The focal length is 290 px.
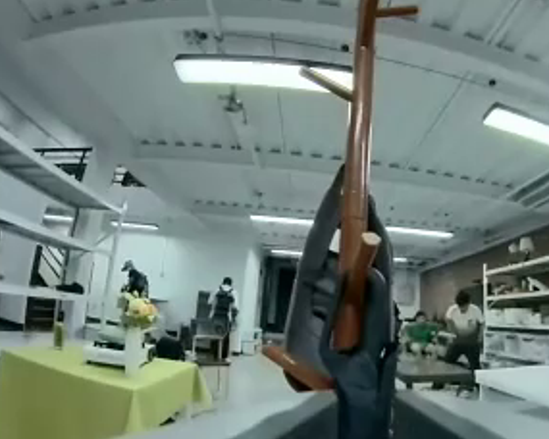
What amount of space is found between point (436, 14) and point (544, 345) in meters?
3.484

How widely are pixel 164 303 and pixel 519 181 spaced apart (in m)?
5.974

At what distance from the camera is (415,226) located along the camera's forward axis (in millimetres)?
4324

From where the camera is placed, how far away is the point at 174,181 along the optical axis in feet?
14.968

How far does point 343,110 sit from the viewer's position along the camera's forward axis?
2.536 meters

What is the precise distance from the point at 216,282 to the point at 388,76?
437.1 centimetres

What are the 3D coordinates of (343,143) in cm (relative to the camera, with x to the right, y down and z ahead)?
(70.9, -82.7, 302.8)

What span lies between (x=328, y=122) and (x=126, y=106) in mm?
2025

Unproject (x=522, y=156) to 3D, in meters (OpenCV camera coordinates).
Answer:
(2.580, -0.768, 2.358)

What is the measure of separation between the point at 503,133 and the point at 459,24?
1.358m

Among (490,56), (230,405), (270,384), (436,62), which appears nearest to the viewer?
(490,56)

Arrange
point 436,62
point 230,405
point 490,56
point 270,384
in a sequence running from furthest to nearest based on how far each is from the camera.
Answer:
point 270,384 → point 230,405 → point 436,62 → point 490,56

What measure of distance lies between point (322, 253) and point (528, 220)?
468.2cm

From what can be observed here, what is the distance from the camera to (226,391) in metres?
3.132

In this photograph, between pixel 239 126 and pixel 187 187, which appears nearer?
pixel 239 126

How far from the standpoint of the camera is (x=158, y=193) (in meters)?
4.371

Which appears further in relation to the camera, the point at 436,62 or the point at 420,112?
the point at 420,112

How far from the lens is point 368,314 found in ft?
0.884

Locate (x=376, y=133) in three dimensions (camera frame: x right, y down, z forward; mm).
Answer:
(974, -878, 2735)

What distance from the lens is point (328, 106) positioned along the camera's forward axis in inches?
99.78

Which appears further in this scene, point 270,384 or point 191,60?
point 270,384

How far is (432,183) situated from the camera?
3121mm

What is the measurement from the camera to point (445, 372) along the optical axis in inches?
69.55
